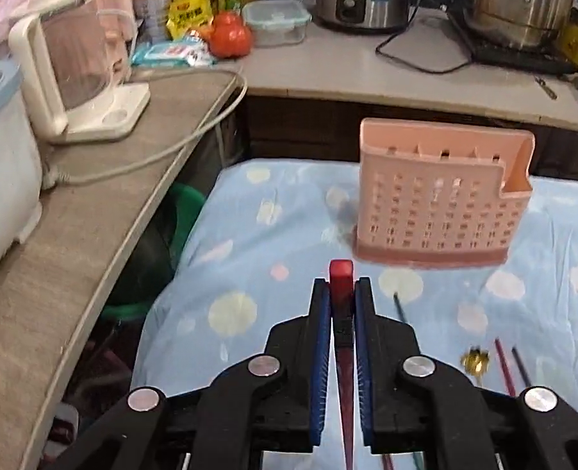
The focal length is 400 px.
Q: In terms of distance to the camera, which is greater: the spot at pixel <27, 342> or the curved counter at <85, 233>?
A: the curved counter at <85, 233>
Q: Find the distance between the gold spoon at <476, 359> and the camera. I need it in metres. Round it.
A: about 0.33 m
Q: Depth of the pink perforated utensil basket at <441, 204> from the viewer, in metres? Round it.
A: about 0.37 m
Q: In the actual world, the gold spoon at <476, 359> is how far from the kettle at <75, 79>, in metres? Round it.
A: about 0.69 m
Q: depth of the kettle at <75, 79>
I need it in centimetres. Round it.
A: about 56 cm
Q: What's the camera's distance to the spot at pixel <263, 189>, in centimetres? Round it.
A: about 51 cm
